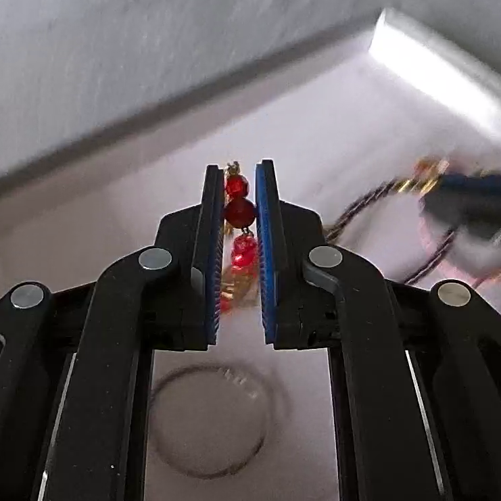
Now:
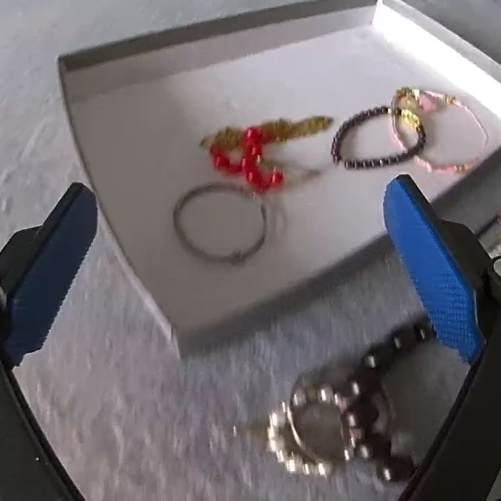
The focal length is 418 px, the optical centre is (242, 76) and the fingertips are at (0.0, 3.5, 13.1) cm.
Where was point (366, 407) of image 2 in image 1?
out of view
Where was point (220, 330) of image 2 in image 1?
out of view
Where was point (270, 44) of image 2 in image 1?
[243, 109]
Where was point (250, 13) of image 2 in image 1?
[209, 79]
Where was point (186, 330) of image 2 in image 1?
out of view
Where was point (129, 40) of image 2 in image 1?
[51, 154]
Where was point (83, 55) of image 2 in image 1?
out of view
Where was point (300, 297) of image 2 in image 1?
out of view
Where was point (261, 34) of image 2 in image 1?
[230, 99]
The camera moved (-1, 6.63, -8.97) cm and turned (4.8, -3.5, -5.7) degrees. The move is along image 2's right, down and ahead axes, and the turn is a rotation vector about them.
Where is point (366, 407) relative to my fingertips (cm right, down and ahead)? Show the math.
Same point in image 1: out of view, so can't triangulate
Depth by eye ≈ 11.7 cm
Right of the camera ≈ 4.8 cm
Down from the camera ≈ 12.7 cm
From the fingertips = (right, down, depth) − fingertips = (4.8, 12.7, 11.7) − (0.0, 3.5, 13.1) = (4.8, 9.2, -1.4) cm
Between the fingers? no
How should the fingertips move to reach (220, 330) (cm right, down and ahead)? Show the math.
Same point in image 1: out of view, so can't triangulate
Depth by eye ≈ 13.1 cm
Right of the camera ≈ -0.8 cm
Down from the camera ≈ 9.2 cm
From the fingertips = (right, down, depth) − fingertips = (-0.8, 9.2, 13.1) − (0.0, 3.5, 13.1) = (-0.8, 5.7, 0.0) cm
Between the fingers? no
